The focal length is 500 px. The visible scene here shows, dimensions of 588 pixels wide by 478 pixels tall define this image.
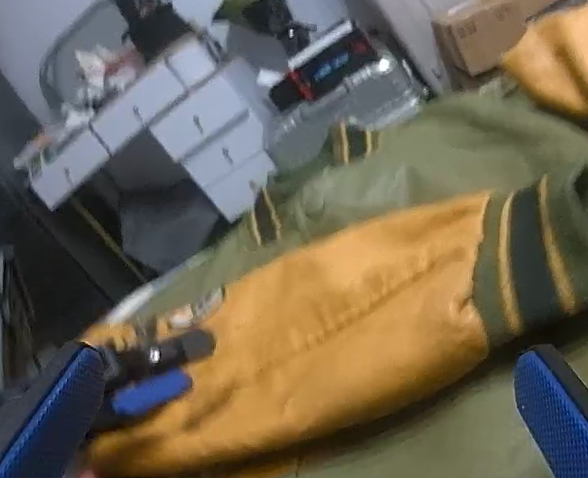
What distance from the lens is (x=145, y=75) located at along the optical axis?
151.7 cm

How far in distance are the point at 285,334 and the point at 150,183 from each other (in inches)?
76.17

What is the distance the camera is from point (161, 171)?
2.006m

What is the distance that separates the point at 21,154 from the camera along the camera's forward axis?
182.5cm

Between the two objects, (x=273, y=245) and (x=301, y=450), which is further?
(x=273, y=245)

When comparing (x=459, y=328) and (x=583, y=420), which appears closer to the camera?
(x=583, y=420)

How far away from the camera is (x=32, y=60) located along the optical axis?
6.248ft

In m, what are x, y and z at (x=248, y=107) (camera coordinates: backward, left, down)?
(-1.544, 0.146, -0.418)

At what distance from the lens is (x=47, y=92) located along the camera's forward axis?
6.369 ft

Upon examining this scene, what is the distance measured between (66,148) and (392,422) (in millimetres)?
1721

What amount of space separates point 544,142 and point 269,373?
20.0cm

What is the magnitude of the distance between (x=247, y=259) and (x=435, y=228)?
22.3 centimetres

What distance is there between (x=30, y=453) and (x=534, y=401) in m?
0.105

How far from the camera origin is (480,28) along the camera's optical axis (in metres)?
1.019

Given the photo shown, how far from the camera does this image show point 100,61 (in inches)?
68.80

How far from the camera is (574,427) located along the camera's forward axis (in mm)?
79

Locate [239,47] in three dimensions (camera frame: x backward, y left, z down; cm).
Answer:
(-173.0, 20.7, -70.4)

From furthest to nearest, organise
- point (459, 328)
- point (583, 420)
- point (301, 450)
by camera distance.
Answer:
point (301, 450)
point (459, 328)
point (583, 420)

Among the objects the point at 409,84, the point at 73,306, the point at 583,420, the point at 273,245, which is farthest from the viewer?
the point at 73,306

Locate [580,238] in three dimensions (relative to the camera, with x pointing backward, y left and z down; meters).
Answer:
(-0.158, -0.103, 0.002)

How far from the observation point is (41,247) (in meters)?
1.834

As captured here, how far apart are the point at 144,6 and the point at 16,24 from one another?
88.4 centimetres
